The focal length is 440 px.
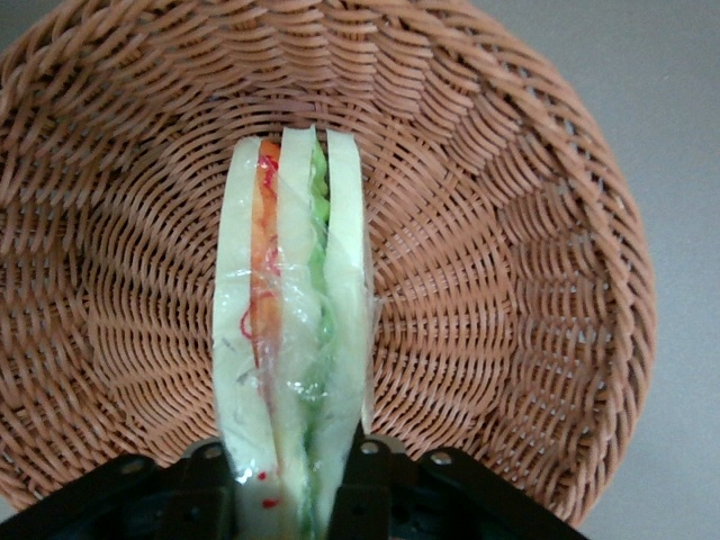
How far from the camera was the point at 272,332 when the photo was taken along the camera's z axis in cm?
12.3

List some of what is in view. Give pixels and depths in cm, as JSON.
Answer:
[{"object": "sandwich", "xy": [296, 326], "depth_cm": 12.5}, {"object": "basket", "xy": [529, 282], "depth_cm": 19.7}]

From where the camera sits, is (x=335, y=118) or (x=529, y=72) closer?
(x=529, y=72)

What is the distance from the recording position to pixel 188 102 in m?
0.19

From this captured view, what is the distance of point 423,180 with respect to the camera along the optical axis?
194 mm

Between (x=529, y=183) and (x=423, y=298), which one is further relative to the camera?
(x=423, y=298)

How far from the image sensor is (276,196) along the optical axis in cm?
13.7

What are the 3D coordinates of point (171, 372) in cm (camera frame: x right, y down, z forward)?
(-9.8, 5.0, 22.3)

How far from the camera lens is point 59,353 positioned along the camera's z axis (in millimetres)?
217

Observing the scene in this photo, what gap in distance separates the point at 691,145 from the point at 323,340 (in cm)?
19.6

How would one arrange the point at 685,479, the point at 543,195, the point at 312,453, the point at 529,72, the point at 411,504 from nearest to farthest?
the point at 411,504
the point at 312,453
the point at 529,72
the point at 543,195
the point at 685,479

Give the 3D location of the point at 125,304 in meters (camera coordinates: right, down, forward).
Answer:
(-0.118, 0.014, 0.215)

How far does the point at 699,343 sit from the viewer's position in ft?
0.73

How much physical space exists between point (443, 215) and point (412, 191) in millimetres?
18

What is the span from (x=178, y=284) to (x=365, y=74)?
0.13 meters

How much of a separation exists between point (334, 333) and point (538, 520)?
0.07 metres

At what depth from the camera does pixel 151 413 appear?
0.23 meters

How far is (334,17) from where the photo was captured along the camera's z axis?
0.15 m
